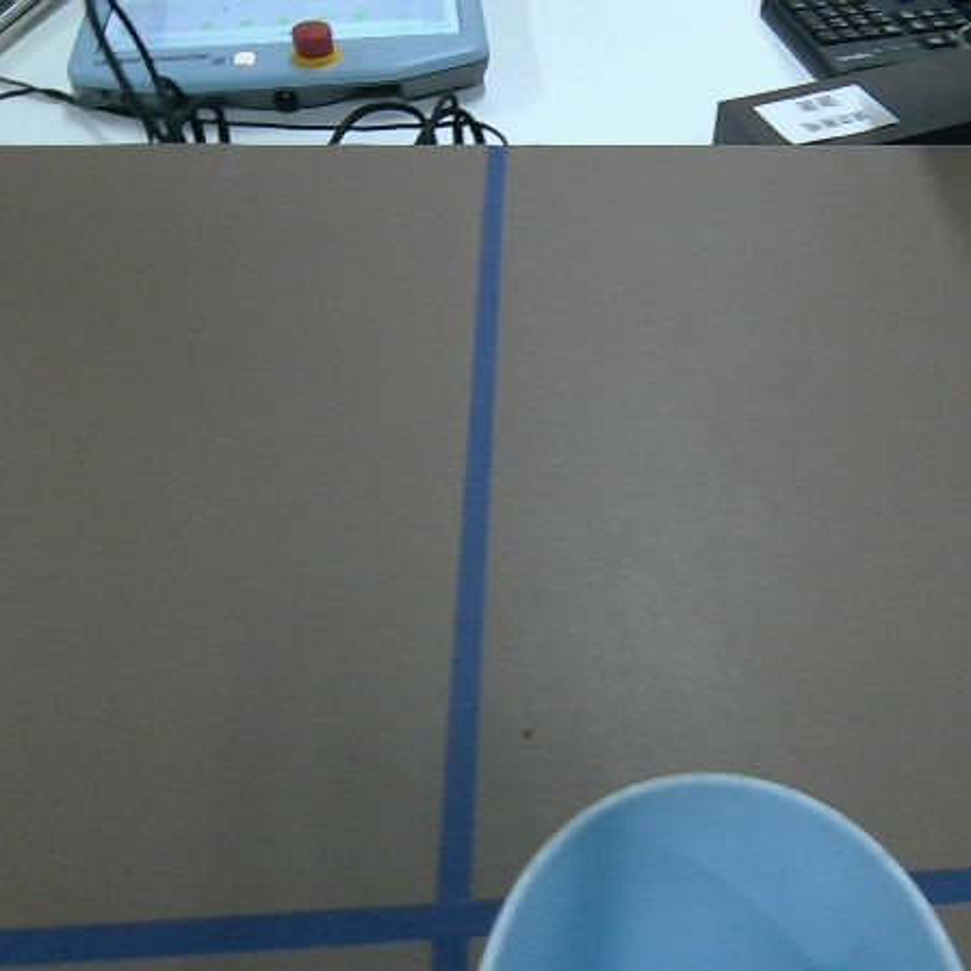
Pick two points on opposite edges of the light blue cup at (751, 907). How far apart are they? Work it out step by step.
True span ~ 7.2 cm
Opposite edges: (503, 907), (928, 907)
Span in the image = 928 - 503 = 425 px
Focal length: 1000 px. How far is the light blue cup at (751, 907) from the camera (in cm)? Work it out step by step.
Distance = focal length * true span / span in the image = 1000 * 7.2 / 425 = 16.9 cm
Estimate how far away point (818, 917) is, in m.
0.182
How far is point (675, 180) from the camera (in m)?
0.519
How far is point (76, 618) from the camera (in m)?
0.340
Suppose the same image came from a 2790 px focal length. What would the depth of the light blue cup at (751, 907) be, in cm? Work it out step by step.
Distance = focal length * true span / span in the image = 2790 * 7.2 / 425 = 47.3 cm
